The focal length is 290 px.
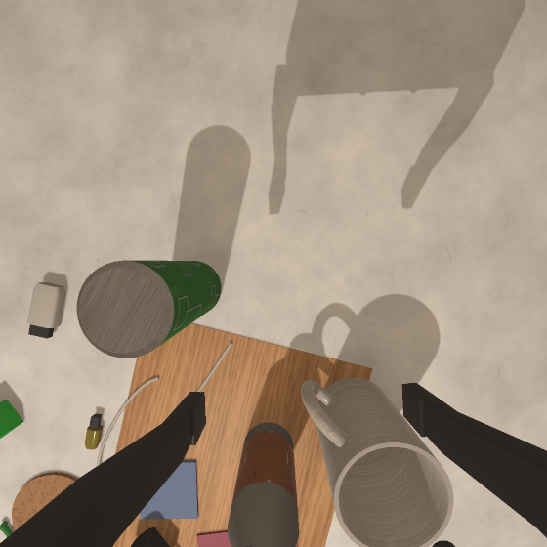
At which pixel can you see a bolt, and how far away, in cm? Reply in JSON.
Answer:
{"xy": [5, 528], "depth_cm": 29.6}

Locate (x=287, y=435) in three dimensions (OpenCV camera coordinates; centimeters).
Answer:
(1.4, 15.8, 28.2)

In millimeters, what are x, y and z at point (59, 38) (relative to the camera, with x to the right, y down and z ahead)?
(-206, -226, 278)

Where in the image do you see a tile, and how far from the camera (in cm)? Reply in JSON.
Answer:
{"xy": [176, 495], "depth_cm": 29.1}

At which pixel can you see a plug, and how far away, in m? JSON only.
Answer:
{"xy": [94, 432], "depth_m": 0.283}

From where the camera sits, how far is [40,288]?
0.901 feet

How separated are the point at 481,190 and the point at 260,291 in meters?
0.232

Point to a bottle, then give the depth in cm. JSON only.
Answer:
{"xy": [265, 491], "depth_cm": 20.2}

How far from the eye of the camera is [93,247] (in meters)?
0.286

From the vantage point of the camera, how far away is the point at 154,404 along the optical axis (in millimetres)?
291

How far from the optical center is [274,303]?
0.284 metres

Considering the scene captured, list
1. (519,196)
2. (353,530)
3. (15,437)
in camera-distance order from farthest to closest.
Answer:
1. (15,437)
2. (519,196)
3. (353,530)

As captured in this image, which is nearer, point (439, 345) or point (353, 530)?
point (353, 530)

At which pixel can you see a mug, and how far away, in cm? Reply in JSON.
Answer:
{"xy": [382, 479], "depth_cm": 24.5}

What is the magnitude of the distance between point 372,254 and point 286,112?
0.159 m

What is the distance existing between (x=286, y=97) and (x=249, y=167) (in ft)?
0.246

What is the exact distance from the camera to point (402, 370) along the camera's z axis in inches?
11.19

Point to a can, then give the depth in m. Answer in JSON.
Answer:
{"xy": [144, 303], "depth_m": 0.151}

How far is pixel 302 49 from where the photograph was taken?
273mm

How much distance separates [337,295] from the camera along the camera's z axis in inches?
11.13

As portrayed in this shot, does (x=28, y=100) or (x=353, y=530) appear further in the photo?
(x=28, y=100)

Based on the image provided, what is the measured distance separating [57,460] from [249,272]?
278mm

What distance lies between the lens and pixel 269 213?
28.1cm
